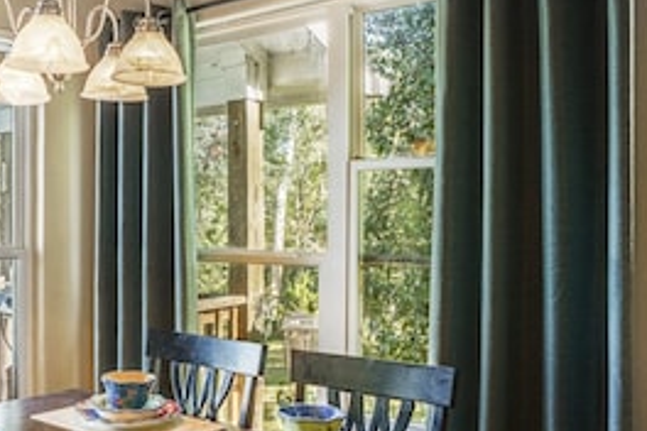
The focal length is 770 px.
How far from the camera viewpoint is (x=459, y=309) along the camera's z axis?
7.42 feet

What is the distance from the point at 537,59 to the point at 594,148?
0.92 feet

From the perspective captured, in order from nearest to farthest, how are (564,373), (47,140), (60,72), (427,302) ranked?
(60,72) → (564,373) → (427,302) → (47,140)

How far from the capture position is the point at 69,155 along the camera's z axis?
3.11m

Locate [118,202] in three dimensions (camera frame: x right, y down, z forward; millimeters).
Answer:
(-811, -54, 2946)

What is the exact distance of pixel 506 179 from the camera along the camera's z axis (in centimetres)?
219

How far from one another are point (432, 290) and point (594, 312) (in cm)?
40

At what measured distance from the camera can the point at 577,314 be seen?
83.4 inches

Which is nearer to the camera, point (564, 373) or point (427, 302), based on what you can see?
point (564, 373)

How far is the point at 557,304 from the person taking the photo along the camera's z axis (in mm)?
2102

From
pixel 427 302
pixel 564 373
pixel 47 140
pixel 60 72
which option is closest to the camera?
pixel 60 72

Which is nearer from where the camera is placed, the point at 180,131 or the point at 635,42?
the point at 635,42

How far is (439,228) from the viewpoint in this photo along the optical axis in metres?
2.27

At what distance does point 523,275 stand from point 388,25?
0.93 metres

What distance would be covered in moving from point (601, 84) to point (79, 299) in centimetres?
212

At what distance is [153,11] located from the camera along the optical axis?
290 centimetres

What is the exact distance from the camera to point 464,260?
2270 millimetres

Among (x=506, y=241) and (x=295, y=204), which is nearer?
(x=506, y=241)

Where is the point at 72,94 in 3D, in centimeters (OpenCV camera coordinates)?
(-107, -52, 312)

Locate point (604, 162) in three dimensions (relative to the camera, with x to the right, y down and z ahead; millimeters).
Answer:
(675, -132, 2120)

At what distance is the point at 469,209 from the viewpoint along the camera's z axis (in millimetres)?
2279

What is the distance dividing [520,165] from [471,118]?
187mm

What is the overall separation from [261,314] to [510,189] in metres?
1.08
